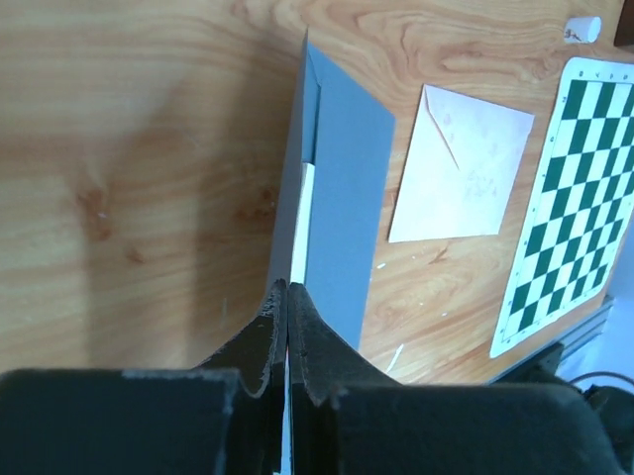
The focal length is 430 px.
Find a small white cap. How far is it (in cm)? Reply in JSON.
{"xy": [582, 27], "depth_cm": 35.8}
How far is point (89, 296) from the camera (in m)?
0.20
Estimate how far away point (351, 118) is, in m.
0.23
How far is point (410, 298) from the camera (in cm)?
36.4
